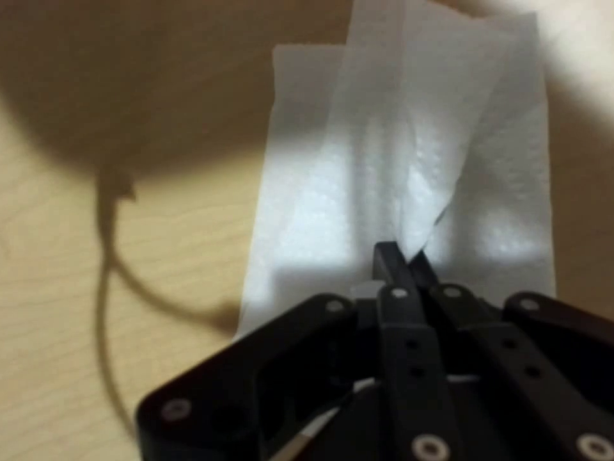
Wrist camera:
**Question:** Give the pixel coordinates of the cloth.
**Answer:** (314,205)

**Question:** Does this frame include the light wooden table? Write 1 for yes and 0 for no.
**Answer:** 1

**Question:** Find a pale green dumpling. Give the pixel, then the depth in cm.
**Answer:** can't see any pale green dumpling

**Question:** Camera distance of the point at (62,97)?
**Answer:** roughly 21.5 cm

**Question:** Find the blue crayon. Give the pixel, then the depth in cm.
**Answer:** not visible

